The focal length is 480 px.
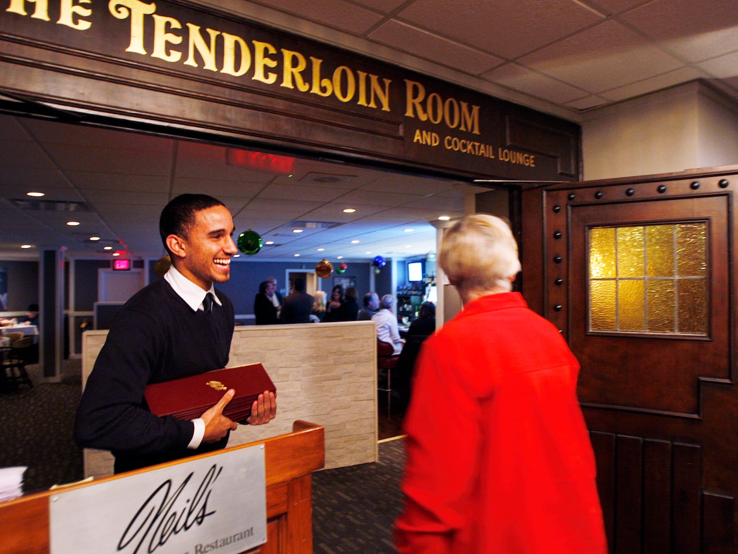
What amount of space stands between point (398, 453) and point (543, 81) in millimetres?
3366

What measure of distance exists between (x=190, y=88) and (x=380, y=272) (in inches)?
665

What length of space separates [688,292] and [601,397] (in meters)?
0.70

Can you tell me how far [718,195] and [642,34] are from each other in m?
0.86

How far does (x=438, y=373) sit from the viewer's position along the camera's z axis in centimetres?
107

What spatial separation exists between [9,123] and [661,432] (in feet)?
14.2

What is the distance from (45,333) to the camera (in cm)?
936

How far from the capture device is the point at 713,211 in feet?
7.49

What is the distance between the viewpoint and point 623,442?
2468 millimetres

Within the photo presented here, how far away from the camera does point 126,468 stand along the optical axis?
4.60 feet

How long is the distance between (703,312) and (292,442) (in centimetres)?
218

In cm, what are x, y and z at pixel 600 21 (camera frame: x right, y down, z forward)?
(103, -114, 208)

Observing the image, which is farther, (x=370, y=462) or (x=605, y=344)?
(x=370, y=462)

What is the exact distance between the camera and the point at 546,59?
241 cm

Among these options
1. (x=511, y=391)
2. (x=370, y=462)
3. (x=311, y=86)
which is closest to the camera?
(x=511, y=391)

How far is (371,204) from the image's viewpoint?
642 cm

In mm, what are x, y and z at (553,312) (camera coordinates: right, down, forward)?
(1039, 199, 2638)

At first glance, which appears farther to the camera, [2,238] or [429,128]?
[2,238]

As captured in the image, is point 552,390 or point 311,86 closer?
point 552,390

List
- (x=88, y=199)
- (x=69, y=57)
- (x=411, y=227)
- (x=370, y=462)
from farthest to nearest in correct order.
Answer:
(x=411, y=227), (x=88, y=199), (x=370, y=462), (x=69, y=57)

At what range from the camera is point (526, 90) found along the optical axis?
9.03ft

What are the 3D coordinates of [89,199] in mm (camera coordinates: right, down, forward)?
(-3344, -933, 5891)

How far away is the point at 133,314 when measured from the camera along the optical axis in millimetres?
1374
